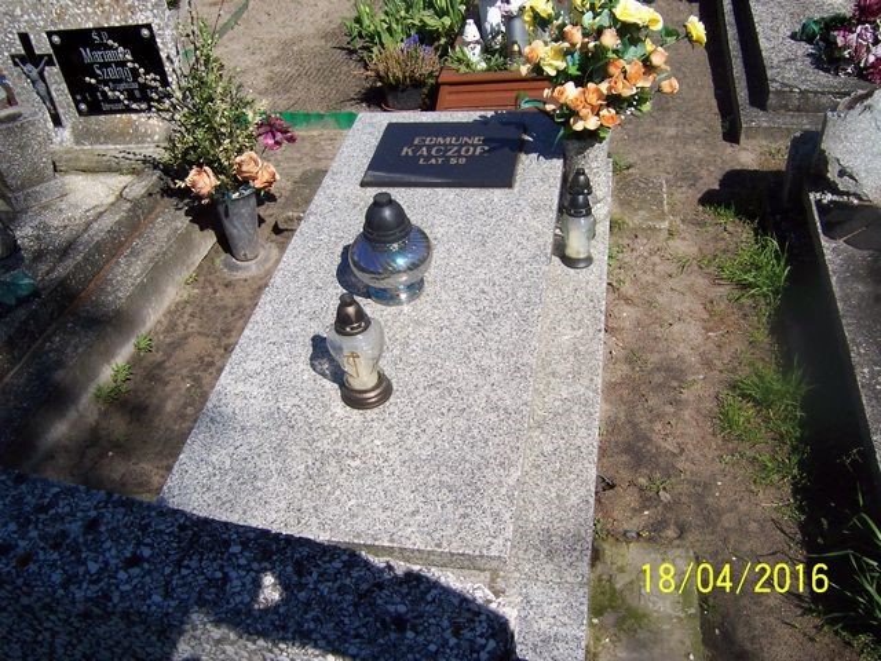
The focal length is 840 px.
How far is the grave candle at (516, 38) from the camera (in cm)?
335.0
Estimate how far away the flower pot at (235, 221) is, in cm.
239.3
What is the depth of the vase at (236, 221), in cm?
239.3
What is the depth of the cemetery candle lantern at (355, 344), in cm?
167.6
